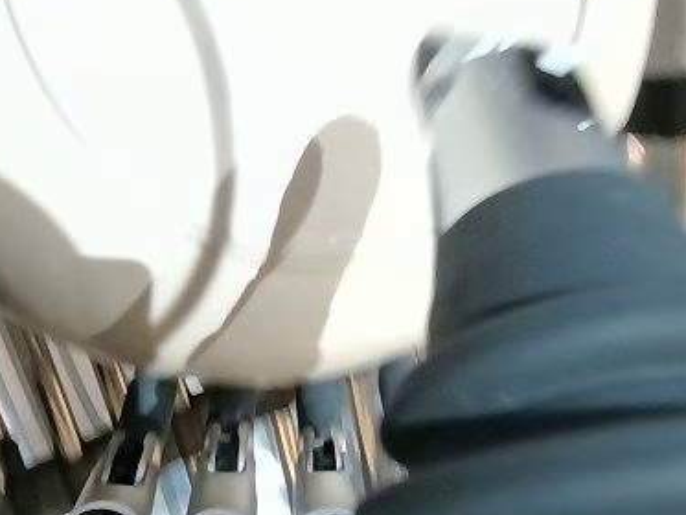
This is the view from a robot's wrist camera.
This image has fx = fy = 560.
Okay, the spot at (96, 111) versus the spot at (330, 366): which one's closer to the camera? The spot at (96, 111)
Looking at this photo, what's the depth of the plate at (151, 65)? 0.102 m
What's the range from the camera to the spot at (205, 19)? 0.104 m
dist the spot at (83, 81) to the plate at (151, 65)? 0.013 m
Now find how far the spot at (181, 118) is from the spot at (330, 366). 0.062 m
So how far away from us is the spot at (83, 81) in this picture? 0.097 m
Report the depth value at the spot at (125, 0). 0.097 m
